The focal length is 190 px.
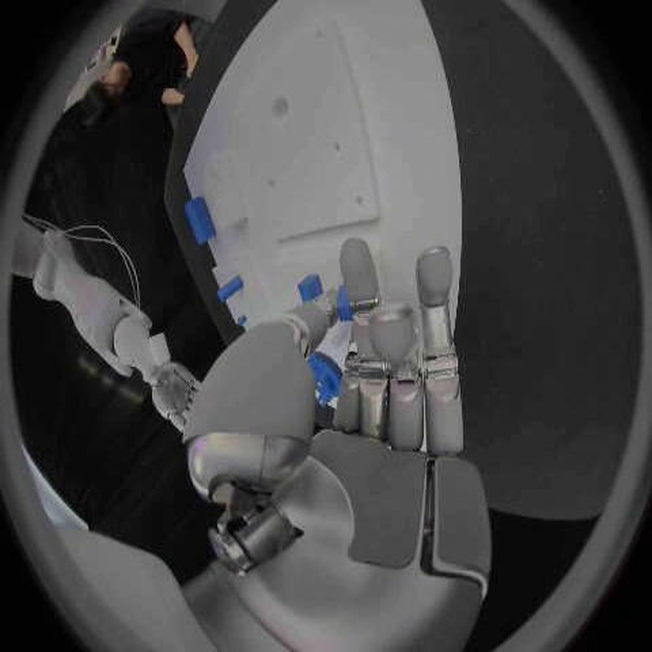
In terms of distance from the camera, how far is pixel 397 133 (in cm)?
8.6

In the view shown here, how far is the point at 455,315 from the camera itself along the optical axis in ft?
0.411

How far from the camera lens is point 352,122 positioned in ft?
0.295

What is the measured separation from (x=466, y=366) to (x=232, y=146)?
0.292 metres

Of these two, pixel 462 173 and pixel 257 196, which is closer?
pixel 462 173

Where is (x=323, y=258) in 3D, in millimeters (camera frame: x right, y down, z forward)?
(-4, -47, 154)

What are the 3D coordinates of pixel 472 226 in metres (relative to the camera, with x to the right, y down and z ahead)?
(0.091, -0.052, 0.090)

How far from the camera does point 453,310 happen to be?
121mm

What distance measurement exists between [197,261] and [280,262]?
0.375m

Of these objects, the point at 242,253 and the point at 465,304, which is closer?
the point at 465,304

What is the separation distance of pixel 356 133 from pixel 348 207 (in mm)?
41

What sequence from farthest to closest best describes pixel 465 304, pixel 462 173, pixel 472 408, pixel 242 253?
pixel 242 253
pixel 472 408
pixel 465 304
pixel 462 173

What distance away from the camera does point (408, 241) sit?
0.116 m

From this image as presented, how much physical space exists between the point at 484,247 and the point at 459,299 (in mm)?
36

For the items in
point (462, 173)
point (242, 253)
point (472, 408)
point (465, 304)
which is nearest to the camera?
point (462, 173)

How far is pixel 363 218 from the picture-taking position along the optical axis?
118 millimetres

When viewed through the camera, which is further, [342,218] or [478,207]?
[342,218]

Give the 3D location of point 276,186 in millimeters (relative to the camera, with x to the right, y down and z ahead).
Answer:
(-46, -101, 144)

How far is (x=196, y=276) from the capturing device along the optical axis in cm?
48.5

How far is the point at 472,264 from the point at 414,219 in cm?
4.6

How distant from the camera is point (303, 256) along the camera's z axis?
170 mm

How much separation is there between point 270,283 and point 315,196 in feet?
0.389

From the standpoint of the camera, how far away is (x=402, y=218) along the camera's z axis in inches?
4.37
